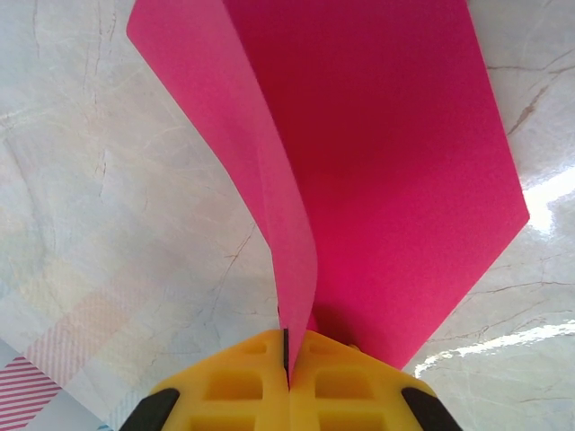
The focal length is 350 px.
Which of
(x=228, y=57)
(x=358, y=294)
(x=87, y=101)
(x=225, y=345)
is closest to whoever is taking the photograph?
(x=228, y=57)

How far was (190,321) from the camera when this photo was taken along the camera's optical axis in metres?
0.229

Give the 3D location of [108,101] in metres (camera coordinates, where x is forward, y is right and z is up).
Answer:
(0.149, -0.074, 0.049)

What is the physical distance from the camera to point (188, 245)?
0.601 ft

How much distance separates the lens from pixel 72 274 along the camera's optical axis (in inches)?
10.63

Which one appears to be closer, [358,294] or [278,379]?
[278,379]

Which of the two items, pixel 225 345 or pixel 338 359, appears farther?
pixel 225 345

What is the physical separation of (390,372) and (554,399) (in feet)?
0.381

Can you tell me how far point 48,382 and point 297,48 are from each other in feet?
2.162

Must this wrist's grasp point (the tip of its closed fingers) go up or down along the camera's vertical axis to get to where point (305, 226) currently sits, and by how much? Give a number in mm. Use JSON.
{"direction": "up", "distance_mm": 32}

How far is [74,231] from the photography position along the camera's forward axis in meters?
0.228

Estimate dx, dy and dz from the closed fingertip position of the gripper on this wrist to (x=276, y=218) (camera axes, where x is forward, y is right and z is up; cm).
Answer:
(3.6, -0.4, 3.4)

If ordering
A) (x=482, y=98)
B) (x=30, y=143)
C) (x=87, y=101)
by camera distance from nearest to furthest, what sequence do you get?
(x=482, y=98) → (x=87, y=101) → (x=30, y=143)

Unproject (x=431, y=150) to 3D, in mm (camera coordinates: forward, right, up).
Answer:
(98, 42, 19)

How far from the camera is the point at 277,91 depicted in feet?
0.349

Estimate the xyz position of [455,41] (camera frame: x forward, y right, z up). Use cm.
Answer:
(8.4, 4.2, 4.2)

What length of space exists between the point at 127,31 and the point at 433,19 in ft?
0.338

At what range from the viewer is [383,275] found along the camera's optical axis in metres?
0.125

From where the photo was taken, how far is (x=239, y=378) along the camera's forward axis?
0.232ft

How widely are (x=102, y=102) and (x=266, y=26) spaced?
0.296 ft

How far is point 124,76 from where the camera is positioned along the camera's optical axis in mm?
138

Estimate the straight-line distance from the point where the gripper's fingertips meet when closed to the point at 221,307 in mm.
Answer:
117

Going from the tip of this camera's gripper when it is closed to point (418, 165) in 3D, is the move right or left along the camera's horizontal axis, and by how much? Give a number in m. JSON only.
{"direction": "right", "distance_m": 0.038}

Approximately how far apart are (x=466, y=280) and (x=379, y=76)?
2.89 inches

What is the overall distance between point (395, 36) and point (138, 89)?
0.326 feet

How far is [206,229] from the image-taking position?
0.555ft

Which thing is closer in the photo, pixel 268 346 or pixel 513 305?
pixel 268 346
